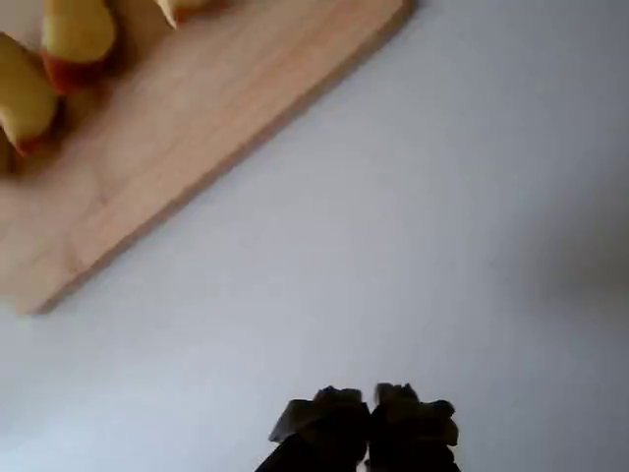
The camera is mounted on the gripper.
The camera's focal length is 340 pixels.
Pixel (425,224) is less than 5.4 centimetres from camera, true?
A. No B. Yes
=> A
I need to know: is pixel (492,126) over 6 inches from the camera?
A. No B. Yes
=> A
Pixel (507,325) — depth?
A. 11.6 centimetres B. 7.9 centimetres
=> A
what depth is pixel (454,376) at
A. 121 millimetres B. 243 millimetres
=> A
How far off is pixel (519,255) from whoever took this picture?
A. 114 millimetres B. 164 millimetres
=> A
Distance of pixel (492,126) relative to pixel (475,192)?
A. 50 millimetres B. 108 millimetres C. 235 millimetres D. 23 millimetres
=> D
